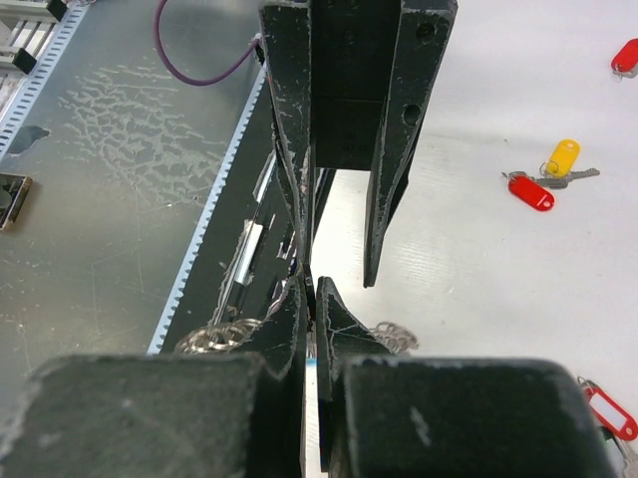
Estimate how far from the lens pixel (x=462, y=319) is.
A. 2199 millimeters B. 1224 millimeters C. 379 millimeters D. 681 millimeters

C

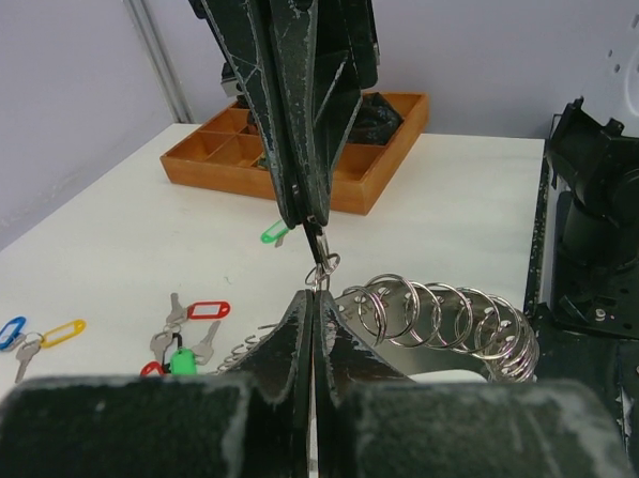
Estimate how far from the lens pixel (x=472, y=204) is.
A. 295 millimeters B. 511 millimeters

B

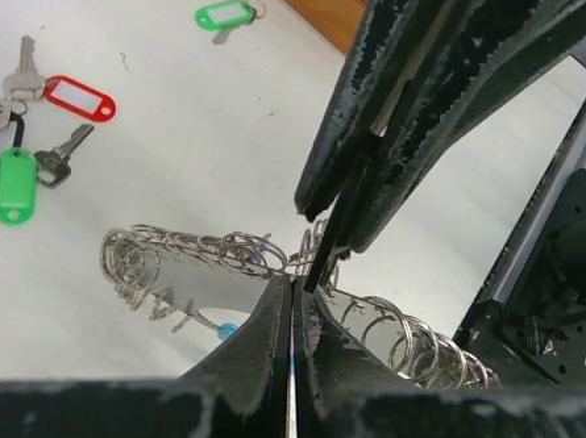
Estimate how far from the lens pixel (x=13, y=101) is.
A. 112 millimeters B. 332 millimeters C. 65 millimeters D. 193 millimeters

B

